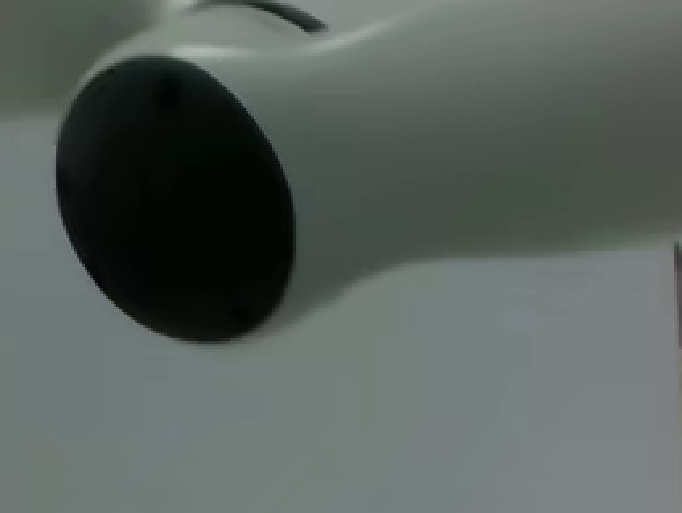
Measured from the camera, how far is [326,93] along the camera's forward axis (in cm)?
28.0

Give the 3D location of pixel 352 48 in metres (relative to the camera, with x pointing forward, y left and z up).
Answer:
(0.281, -0.002, 0.035)

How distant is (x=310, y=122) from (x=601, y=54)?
5.0 centimetres

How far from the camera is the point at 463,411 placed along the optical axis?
83.9cm

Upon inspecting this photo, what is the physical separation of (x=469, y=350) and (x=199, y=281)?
1.822ft

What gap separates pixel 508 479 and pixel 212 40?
591 millimetres

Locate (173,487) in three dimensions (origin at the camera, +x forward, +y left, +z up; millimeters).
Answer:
(783, 83, -114)

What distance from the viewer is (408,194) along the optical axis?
28.2 cm

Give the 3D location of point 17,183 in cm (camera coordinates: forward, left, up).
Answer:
(75.2, 15.2, 3.5)

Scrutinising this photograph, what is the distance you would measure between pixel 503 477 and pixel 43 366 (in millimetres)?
253

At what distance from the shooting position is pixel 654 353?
878 millimetres

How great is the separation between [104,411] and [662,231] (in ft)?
1.711

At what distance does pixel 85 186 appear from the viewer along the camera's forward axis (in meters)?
0.296

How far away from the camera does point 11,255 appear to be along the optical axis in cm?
75.2

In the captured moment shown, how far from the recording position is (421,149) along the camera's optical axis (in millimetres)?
277

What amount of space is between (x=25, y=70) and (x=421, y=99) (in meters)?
0.100

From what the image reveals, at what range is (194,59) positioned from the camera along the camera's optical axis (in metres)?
0.286

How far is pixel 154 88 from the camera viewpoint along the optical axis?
287mm
